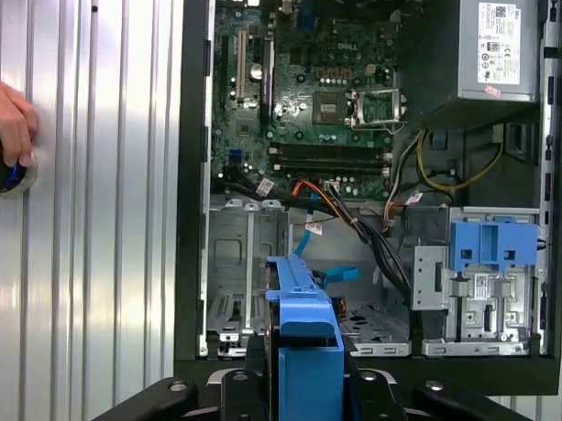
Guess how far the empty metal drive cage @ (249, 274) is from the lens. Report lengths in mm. Around 337mm.
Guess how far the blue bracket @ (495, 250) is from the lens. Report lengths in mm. Around 340mm.
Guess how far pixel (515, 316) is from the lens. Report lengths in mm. Around 351mm.
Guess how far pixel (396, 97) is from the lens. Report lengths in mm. Around 470mm.
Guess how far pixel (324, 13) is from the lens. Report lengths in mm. Around 427mm.
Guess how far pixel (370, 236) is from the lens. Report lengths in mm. Around 420mm.
